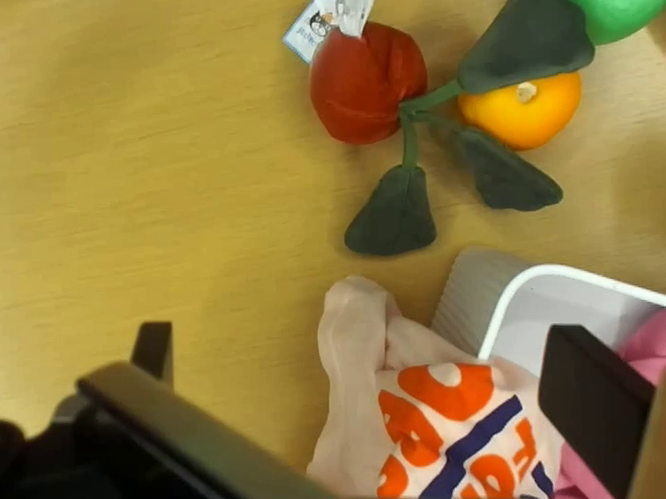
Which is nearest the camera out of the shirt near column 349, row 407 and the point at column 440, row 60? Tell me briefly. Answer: The shirt near column 349, row 407.
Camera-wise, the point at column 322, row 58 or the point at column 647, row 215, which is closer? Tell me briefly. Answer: The point at column 322, row 58.
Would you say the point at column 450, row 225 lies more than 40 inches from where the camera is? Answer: no
